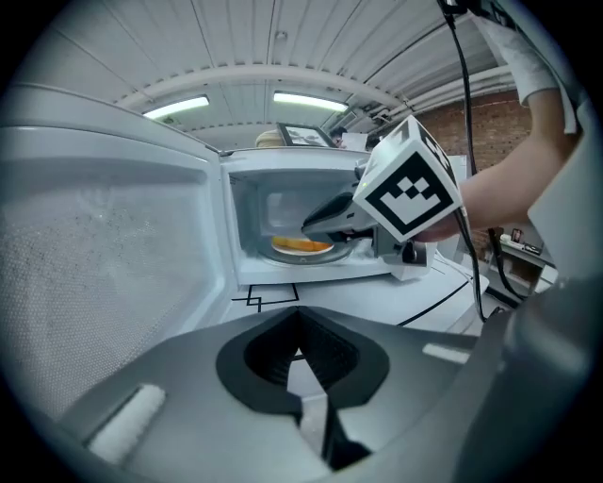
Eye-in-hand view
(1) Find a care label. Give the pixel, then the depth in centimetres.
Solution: Not in frame
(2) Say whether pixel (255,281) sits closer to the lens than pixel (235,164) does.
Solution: No
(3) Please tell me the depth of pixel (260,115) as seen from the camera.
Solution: ~247.1 centimetres
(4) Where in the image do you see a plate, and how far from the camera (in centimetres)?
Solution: (301,252), 29.9 centimetres
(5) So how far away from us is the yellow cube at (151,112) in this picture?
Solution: Not in the image
